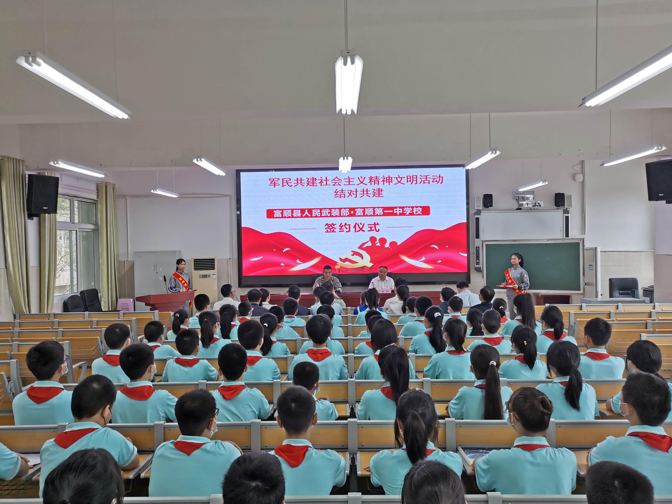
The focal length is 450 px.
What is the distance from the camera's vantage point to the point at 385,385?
2695 mm

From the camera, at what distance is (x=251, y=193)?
1035cm

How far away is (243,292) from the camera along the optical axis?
1068cm

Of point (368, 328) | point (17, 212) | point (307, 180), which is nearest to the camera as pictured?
point (368, 328)

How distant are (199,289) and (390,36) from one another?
7312 mm

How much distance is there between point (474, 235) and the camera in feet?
33.9

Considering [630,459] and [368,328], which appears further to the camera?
[368,328]

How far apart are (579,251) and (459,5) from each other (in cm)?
637

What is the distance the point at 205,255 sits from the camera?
1079cm

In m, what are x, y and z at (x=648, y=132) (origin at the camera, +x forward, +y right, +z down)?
(8.17, 5.68, -2.16)

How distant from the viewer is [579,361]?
9.05 feet

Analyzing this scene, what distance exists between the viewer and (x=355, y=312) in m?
8.04

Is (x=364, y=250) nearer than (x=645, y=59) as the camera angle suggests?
No

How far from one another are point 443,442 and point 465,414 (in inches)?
17.6

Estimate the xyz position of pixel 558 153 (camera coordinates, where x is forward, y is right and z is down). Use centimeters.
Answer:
(830, 410, -181)

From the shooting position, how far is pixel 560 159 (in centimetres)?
1035

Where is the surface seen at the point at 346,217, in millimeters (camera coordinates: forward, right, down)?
(10296, 241, -791)

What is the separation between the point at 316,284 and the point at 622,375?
5806mm

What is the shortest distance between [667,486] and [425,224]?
340 inches

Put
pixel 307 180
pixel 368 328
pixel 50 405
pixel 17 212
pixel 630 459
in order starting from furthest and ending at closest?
pixel 307 180, pixel 17 212, pixel 368 328, pixel 50 405, pixel 630 459

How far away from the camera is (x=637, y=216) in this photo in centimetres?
1012

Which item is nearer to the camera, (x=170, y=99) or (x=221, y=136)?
(x=170, y=99)

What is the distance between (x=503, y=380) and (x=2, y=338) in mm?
5017
